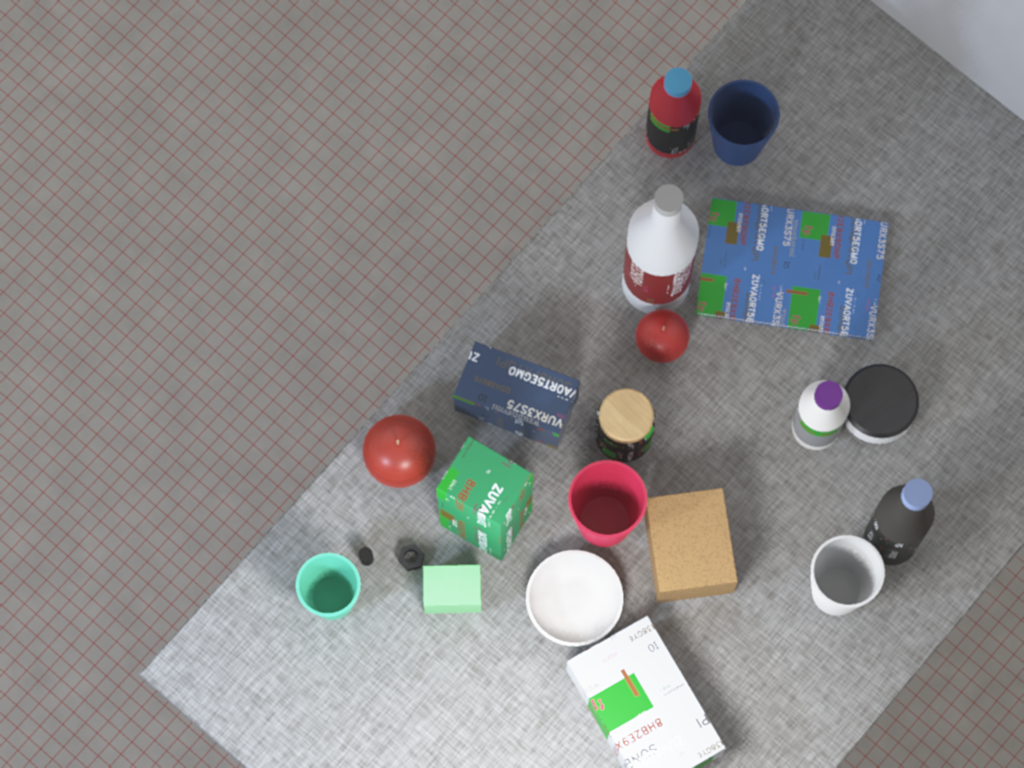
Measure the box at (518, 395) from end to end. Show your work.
Real size ≈ 12.7 cm
Endpoints: (462, 374), (570, 415)
Size in the image = √((570 - 462)² + (415 - 374)²) = 116 px
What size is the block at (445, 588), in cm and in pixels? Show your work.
Real size ≈ 6.1 cm
Endpoints: (424, 589), (480, 588)
Size in the image = √((480 - 424)² + (589 - 588)²) = 56 px
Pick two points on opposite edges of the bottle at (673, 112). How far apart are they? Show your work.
Real size ≈ 5.5 cm
Endpoints: (648, 108), (698, 116)
Size in the image = √((698 - 648)² + (116 - 108)²) = 51 px
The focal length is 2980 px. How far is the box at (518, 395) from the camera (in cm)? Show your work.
Depth = focal length × real size / size in the image = 2980 × 12.7 / 116 = 326.3 cm
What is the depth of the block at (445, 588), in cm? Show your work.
Depth = focal length × real size / size in the image = 2980 × 6.1 / 56 = 324.6 cm
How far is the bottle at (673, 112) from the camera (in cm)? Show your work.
Depth = focal length × real size / size in the image = 2980 × 5.5 / 51 = 321.4 cm
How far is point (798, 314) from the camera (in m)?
3.340
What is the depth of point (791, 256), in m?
3.358
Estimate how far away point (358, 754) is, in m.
3.225
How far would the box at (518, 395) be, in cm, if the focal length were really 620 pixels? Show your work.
Depth = focal length × real size / size in the image = 620 × 12.7 / 116 = 67.9 cm
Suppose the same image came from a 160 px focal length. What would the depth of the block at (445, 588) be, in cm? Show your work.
Depth = focal length × real size / size in the image = 160 × 6.1 / 56 = 17.4 cm
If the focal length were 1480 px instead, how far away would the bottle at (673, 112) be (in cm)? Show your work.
Depth = focal length × real size / size in the image = 1480 × 5.5 / 51 = 159.6 cm
